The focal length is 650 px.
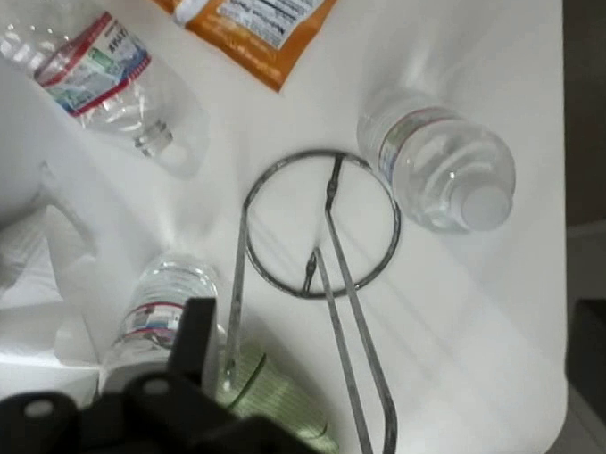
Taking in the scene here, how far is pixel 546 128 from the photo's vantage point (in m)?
0.491

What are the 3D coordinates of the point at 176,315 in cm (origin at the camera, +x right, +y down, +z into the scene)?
(-7.9, 5.5, 40.3)

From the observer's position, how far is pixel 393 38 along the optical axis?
46.2 cm

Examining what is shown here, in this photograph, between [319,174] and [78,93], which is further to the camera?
[319,174]

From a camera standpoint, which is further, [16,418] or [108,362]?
[108,362]

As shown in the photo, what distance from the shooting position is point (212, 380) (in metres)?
0.138

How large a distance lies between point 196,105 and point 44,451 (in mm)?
394

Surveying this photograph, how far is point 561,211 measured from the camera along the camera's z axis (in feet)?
1.690

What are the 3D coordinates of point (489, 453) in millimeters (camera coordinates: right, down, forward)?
(169, 207, 599)

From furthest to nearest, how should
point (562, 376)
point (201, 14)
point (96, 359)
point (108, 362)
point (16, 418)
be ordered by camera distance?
point (562, 376)
point (96, 359)
point (201, 14)
point (108, 362)
point (16, 418)

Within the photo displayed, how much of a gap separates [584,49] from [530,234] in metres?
0.832

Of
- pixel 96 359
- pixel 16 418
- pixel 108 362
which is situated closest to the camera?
pixel 16 418

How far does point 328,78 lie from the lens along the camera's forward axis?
0.468 meters

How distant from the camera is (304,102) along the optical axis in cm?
47.2

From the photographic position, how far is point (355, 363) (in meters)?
0.553

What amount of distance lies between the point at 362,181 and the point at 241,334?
0.161m

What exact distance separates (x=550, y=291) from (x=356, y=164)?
194 millimetres

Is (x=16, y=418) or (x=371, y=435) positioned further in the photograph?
(x=371, y=435)

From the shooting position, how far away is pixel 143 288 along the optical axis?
0.452 meters

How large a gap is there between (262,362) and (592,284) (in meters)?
1.009

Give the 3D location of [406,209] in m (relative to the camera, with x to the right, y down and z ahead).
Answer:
(0.056, -0.010, 0.361)

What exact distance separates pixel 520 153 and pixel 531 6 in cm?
10.3

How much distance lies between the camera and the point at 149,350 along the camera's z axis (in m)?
0.375
